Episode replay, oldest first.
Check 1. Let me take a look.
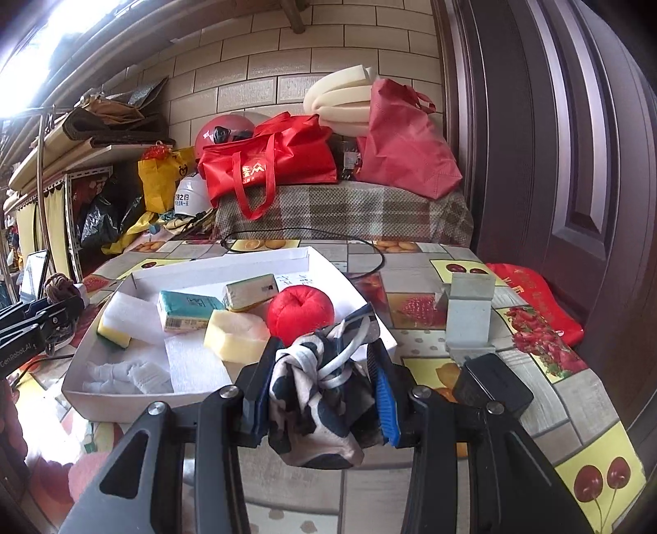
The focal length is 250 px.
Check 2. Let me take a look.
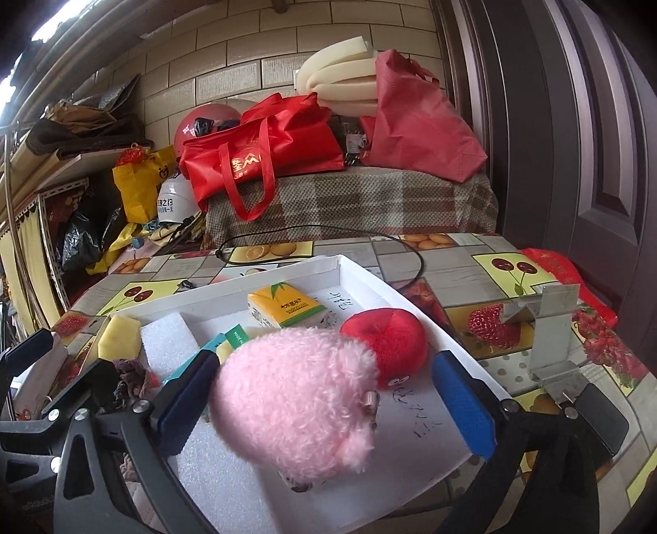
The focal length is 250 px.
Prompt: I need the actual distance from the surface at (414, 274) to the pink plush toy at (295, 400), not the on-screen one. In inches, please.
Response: ~12.0in.

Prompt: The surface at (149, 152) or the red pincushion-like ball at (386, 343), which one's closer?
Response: The red pincushion-like ball at (386, 343).

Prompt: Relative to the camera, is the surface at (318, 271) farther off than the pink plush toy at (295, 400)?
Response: Yes.

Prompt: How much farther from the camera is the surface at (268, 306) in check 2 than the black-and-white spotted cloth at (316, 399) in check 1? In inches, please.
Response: 6.1in.

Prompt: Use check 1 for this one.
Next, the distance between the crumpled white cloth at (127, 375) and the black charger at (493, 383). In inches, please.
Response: ~11.2in.

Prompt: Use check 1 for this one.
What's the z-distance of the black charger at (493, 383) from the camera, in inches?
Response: ~6.0in.

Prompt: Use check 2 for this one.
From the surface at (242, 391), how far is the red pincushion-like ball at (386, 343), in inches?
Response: ~4.2in.

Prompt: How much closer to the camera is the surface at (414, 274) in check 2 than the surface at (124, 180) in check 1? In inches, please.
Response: 20.2in.

